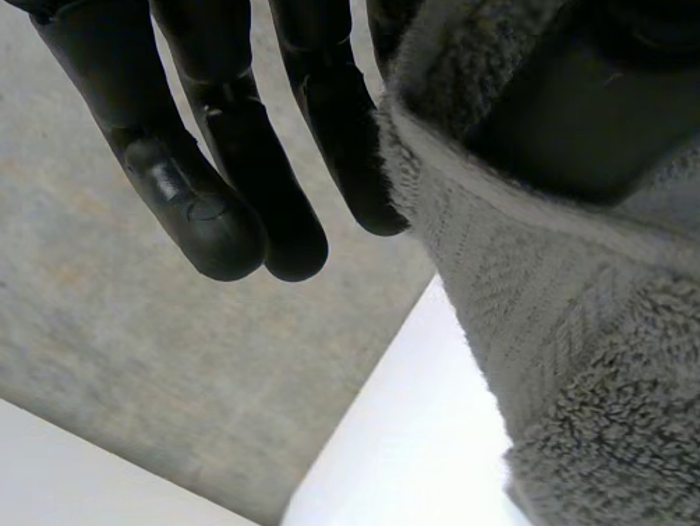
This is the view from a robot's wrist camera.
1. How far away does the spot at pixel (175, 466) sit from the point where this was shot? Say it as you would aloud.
Seven hundred fifty-three millimetres.
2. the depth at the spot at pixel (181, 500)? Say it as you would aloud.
Seven hundred eighteen millimetres.
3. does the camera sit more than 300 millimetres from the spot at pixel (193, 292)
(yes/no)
Yes.
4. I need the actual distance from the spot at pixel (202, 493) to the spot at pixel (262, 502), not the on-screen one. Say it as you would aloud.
Eighty-six millimetres.
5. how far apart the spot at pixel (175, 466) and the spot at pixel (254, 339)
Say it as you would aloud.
Two hundred five millimetres.
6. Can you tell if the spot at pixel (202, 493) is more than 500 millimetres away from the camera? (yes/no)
Yes.
